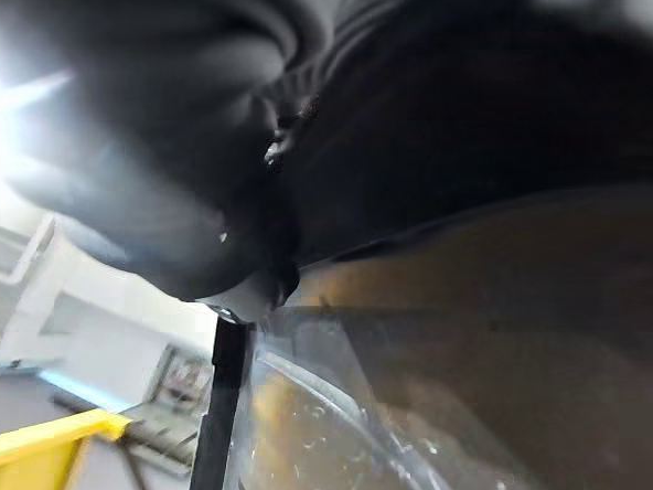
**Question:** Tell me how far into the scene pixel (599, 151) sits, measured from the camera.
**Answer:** It's about 7.3 centimetres away.

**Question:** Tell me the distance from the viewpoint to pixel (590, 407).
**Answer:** The camera is 4.4 centimetres from pixel (590, 407).

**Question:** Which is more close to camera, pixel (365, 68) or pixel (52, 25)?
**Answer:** Pixel (52, 25), by the look of it.

